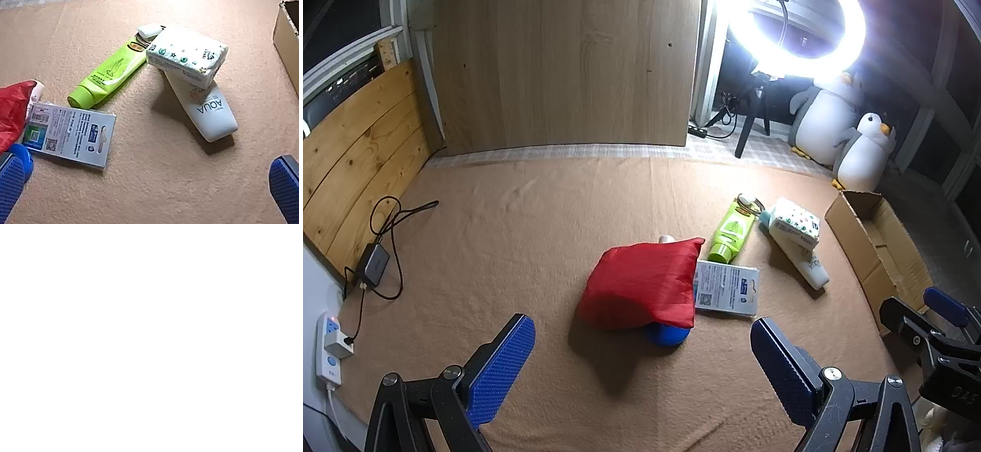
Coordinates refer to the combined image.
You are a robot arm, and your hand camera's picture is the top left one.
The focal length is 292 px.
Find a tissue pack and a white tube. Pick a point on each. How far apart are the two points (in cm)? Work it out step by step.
Tissue pack: at (187, 54), depth ≈ 29.4 cm
White tube: at (208, 115), depth ≈ 28.2 cm
Gap across the image ≈ 6.4 cm
Depth gap = 29.4 - 28.2 = 1.2 cm
Distance = √(gap across the image² + depth gap²) = √(6.4² + 1.2²) = 6.5 cm
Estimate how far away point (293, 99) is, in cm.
30.7
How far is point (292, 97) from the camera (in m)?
0.309
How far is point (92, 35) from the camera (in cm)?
42.2
